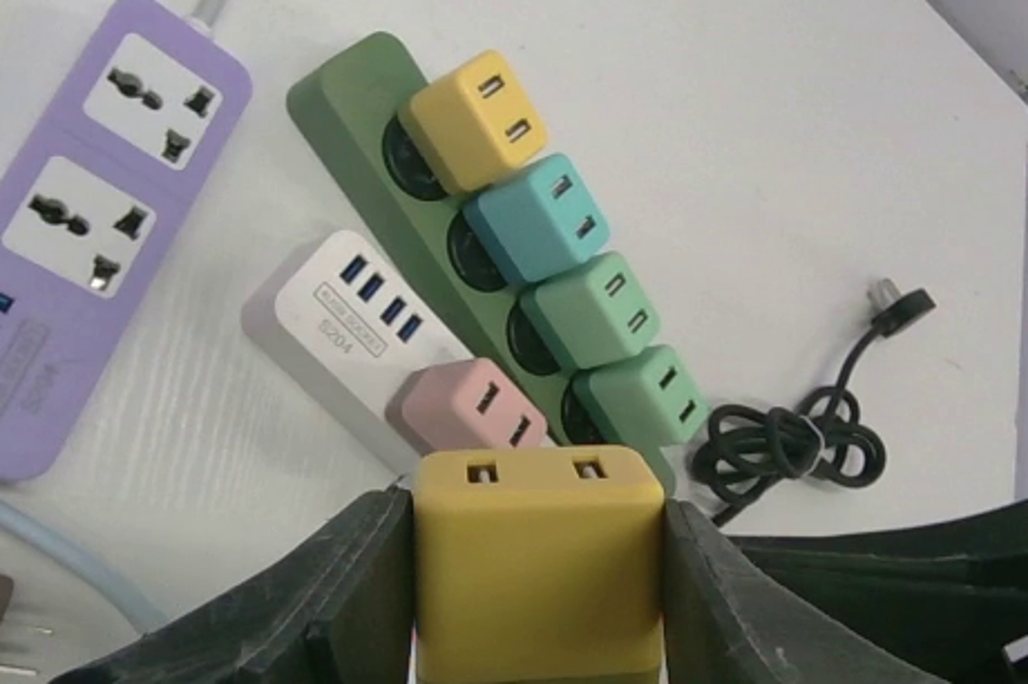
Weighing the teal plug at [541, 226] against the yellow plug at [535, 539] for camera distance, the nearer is the yellow plug.
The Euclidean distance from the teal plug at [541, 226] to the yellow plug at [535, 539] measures 21.9 cm.
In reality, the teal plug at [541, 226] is 4.7 cm wide.
